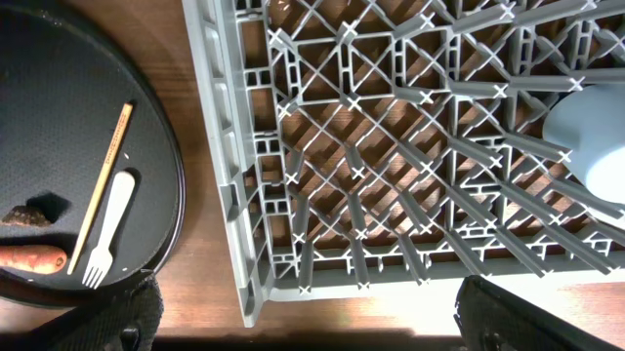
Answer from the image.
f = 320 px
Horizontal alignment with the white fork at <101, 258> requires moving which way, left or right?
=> left
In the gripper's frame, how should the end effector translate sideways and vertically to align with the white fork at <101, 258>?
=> 26.2 cm to the left; 18.7 cm down
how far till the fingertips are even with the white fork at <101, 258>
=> roughly 23.9 cm
